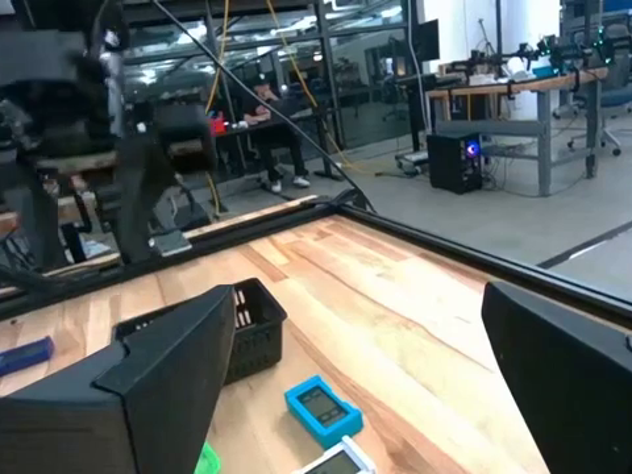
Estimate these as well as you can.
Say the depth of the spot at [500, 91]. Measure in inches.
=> About 116.9 in.
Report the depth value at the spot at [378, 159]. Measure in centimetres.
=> About 503.0 cm.
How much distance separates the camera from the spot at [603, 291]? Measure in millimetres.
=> About 407 mm.
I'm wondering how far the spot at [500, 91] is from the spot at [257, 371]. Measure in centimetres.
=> About 311.8 cm.
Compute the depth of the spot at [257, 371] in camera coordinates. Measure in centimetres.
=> About 41.3 cm.
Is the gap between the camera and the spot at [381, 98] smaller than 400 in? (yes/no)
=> Yes.
